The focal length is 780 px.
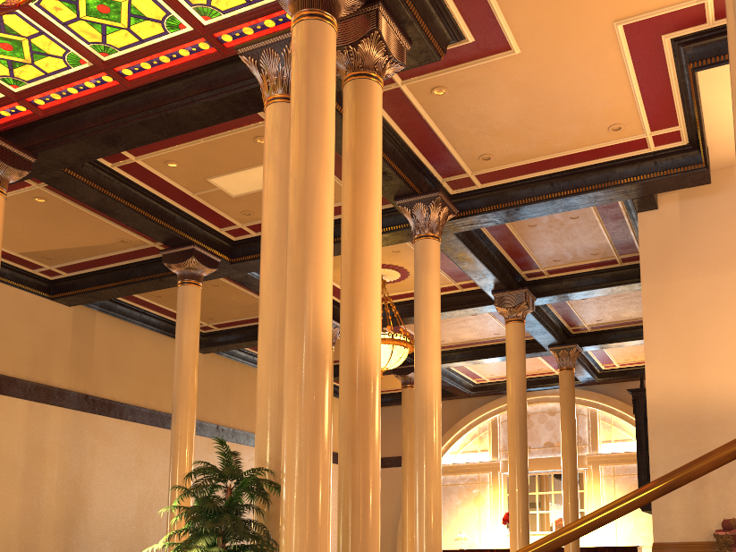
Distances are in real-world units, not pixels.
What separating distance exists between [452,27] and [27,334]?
963 centimetres

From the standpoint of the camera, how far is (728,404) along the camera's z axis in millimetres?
9609

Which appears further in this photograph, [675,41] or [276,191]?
[675,41]

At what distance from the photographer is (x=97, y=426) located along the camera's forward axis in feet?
49.0

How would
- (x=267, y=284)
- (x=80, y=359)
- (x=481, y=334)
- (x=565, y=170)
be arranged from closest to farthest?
1. (x=267, y=284)
2. (x=565, y=170)
3. (x=80, y=359)
4. (x=481, y=334)

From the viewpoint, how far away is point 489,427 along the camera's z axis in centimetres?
2246

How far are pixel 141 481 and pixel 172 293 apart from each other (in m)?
3.89

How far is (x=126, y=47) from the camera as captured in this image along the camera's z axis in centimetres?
843

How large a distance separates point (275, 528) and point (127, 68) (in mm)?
5093

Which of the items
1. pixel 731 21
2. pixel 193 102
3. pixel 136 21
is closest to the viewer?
pixel 731 21

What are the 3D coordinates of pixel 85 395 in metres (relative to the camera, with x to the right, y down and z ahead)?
(-5.27, 2.26, 14.83)

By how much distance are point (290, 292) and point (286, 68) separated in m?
2.67

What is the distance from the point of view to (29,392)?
13783mm

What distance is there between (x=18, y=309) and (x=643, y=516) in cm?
1567

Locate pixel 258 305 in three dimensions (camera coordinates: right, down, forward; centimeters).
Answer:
(-217, 61, 1584)

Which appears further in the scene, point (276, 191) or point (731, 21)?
point (276, 191)

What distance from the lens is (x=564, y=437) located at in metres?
16.8

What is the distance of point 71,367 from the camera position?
1472 centimetres

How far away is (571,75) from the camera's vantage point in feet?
28.5

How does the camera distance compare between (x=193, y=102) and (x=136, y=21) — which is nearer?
(x=136, y=21)

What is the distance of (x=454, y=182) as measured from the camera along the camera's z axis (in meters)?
11.0

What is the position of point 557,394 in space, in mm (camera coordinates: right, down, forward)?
(5436, 3320, 21678)

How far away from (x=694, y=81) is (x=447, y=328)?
9657 millimetres
